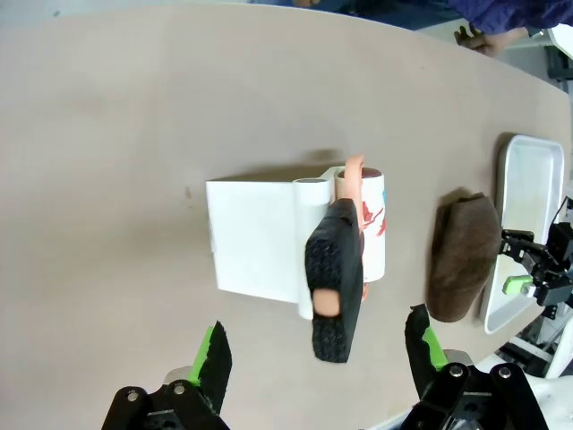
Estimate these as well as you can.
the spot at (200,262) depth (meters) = 0.29
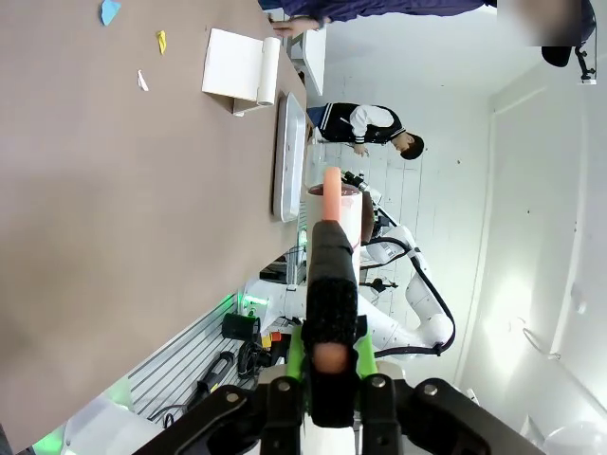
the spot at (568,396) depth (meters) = 1.57
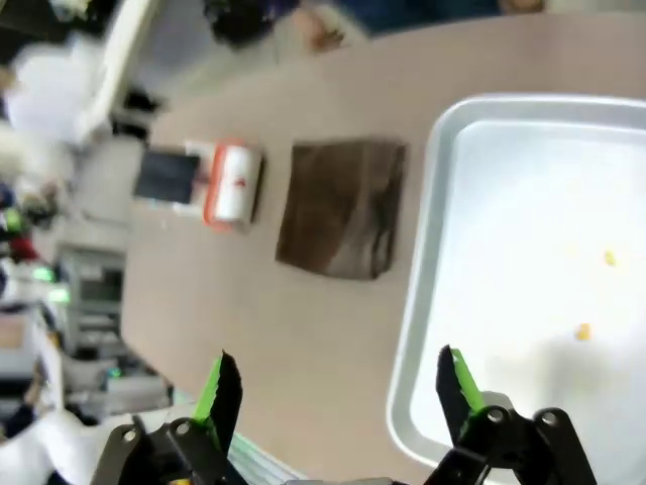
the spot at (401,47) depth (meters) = 0.40
